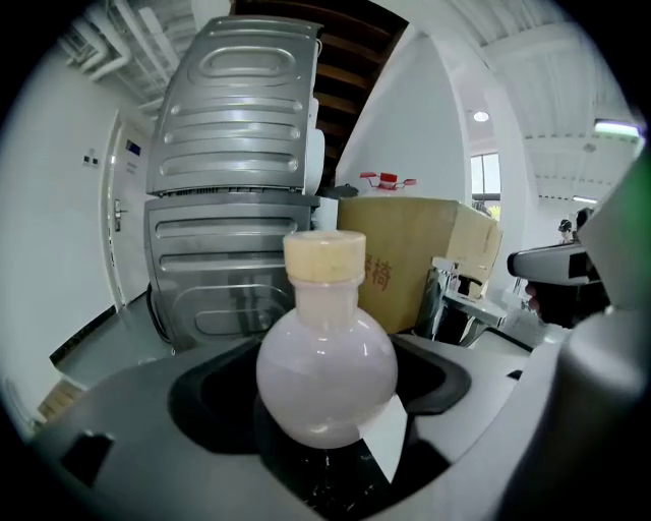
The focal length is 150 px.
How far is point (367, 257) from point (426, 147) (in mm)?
921

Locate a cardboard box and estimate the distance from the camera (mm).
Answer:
(432, 250), 306 mm

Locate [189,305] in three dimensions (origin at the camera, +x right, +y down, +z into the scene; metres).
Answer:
(-0.410, 0.134, 0.366)

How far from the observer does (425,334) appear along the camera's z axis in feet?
0.851

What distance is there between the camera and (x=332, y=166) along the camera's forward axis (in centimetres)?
188.1

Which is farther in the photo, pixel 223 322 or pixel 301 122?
pixel 223 322

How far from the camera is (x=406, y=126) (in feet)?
2.795

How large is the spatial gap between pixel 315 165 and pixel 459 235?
1.460ft

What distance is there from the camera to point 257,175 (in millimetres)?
359

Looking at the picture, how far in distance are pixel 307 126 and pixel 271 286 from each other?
0.493 metres

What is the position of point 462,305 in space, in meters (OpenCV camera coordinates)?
(0.233, 0.075, 0.205)

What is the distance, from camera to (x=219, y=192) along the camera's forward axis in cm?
34.2

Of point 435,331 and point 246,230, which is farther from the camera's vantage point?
point 246,230

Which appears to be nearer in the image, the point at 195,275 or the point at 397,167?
the point at 195,275

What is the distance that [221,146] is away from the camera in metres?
0.303

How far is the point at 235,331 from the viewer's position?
1.414 feet

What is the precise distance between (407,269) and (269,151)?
485mm

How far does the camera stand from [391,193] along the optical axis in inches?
19.29
